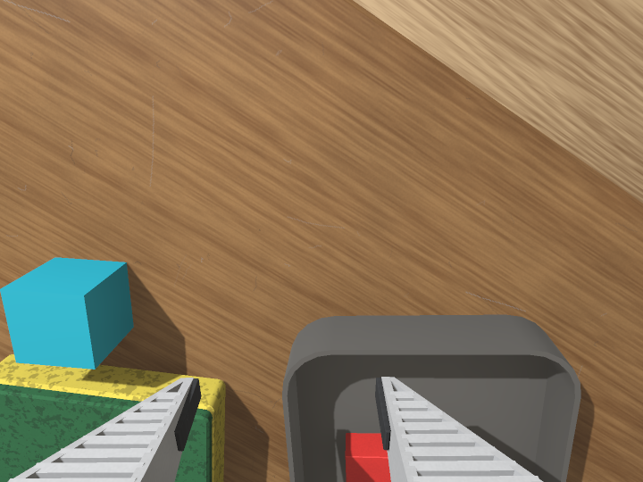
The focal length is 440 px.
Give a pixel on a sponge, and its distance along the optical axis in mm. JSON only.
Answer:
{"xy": [89, 402], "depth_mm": 188}

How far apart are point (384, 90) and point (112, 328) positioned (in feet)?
0.481

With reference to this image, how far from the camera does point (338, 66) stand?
0.162 m

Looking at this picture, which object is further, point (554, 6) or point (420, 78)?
point (554, 6)

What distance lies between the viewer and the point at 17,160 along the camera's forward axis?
18.3 cm

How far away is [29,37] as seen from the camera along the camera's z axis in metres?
0.166

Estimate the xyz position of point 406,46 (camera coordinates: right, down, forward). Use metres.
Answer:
(0.030, -0.069, 0.158)

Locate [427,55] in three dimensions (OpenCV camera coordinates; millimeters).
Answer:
(38, -67, 159)

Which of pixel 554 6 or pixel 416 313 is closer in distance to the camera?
pixel 416 313

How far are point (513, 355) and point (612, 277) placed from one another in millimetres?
51

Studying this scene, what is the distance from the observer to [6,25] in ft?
0.542

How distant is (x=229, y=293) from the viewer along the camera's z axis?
0.196 metres

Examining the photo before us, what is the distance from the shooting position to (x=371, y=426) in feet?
0.693

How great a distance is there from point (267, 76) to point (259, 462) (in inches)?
7.37

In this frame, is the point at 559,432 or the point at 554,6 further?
the point at 554,6

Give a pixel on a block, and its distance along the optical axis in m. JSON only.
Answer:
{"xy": [69, 312], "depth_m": 0.167}

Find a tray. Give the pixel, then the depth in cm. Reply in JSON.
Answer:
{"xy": [461, 386], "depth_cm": 20.0}

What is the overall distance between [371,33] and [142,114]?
0.303 ft

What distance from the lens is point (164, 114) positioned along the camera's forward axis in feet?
0.565

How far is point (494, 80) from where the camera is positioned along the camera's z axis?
0.735 meters
